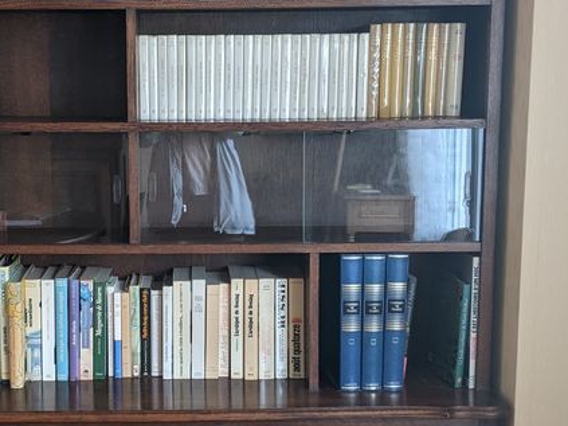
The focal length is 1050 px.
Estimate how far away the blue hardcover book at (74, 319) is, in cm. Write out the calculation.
Endpoints: (74, 272), (74, 382)
Actual size ≈ 23.9 cm
Apparent size = 382 - 272 = 110 px
Distance from the camera = focal length * actual size / apparent size = 1050 * 23.9 / 110 = 228.1 cm
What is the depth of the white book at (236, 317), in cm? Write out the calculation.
Endpoints: (237, 267), (236, 380)
Actual size ≈ 25.0 cm
Apparent size = sqrt((237 - 236)^2 + (380 - 267)^2) = 113 px
Distance from the camera = focal length * actual size / apparent size = 1050 * 25.0 / 113 = 232.3 cm
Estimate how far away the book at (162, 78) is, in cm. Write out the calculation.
Endpoints: (162, 35), (163, 121)
Actual size ≈ 17.6 cm
Apparent size = sqrt((163 - 162)^2 + (121 - 35)^2) = 86 px
Distance from the camera = focal length * actual size / apparent size = 1050 * 17.6 / 86 = 214.9 cm
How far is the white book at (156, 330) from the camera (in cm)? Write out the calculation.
Endpoints: (156, 282), (156, 378)
Actual size ≈ 23.1 cm
Apparent size = 378 - 282 = 96 px
Distance from the camera = focal length * actual size / apparent size = 1050 * 23.1 / 96 = 252.7 cm
